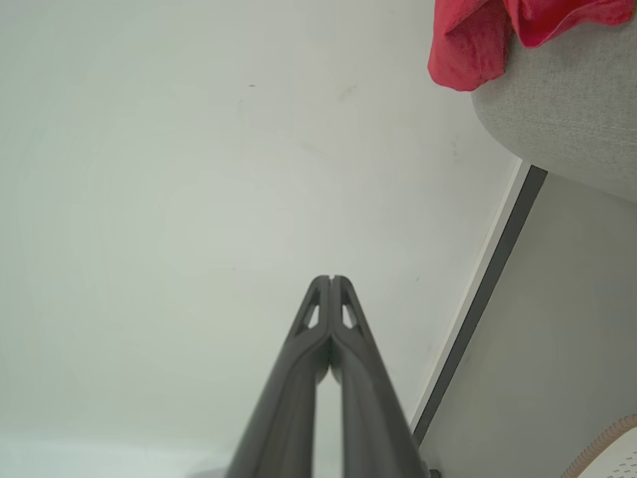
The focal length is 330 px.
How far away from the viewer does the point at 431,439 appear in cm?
89.9

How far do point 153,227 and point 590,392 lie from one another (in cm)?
84.1

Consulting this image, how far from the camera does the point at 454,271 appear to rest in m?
0.72

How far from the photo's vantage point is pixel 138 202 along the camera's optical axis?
2.112ft

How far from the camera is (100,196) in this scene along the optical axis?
63.6cm

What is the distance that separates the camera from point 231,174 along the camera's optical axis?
62.8 centimetres

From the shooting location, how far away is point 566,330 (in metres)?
0.54

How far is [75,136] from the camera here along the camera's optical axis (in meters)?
0.59

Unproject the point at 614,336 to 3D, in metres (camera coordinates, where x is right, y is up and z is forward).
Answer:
(0.455, -0.149, 0.452)

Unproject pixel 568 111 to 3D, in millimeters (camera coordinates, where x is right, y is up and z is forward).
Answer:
(172, 88, 217)

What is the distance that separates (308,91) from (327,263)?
335 mm

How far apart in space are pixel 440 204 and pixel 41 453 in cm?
133.2

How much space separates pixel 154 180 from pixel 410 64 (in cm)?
50.7

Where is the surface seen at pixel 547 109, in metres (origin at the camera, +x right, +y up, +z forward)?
(0.171, 0.097, 0.238)

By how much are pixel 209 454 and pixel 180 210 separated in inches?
30.76

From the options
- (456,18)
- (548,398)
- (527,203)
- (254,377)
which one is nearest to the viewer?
(456,18)

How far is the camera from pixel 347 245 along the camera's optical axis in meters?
0.69

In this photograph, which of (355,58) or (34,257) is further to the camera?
(34,257)

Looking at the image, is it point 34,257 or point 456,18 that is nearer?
point 456,18

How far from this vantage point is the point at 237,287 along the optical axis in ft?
2.37

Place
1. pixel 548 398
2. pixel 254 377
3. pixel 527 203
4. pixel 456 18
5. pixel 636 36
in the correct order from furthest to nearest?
pixel 254 377 > pixel 527 203 > pixel 548 398 > pixel 456 18 > pixel 636 36

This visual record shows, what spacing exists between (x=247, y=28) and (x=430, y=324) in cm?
71.4

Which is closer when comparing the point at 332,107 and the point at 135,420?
the point at 332,107
